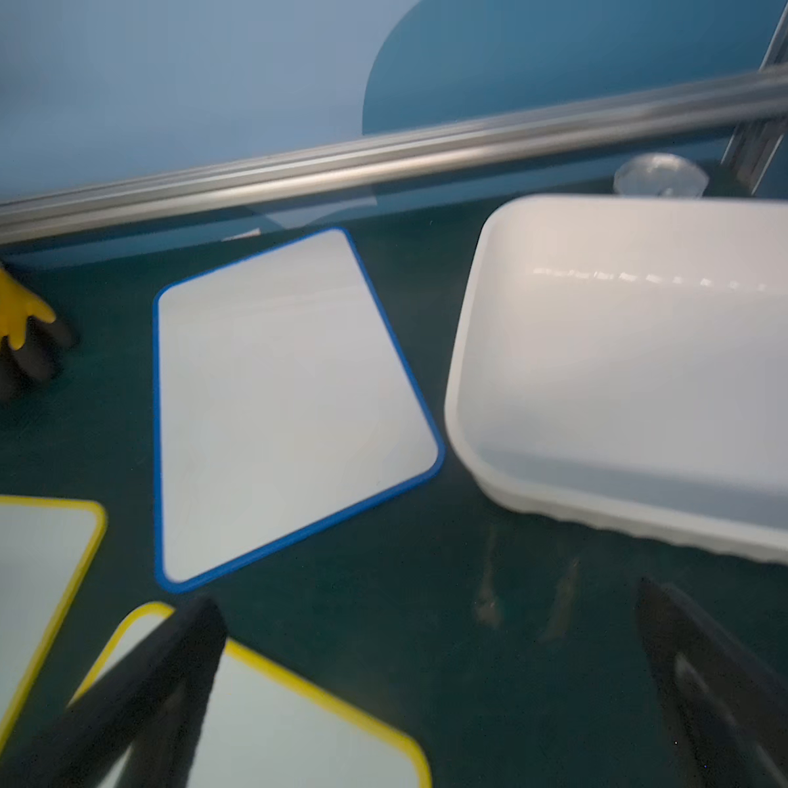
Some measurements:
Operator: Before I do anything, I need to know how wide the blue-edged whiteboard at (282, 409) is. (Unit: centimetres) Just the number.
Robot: 22.1
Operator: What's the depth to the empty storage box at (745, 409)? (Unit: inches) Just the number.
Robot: 12.6
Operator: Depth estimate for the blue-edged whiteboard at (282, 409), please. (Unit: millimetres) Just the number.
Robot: 376
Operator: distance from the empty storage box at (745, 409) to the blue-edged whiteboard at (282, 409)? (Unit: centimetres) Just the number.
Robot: 35.8
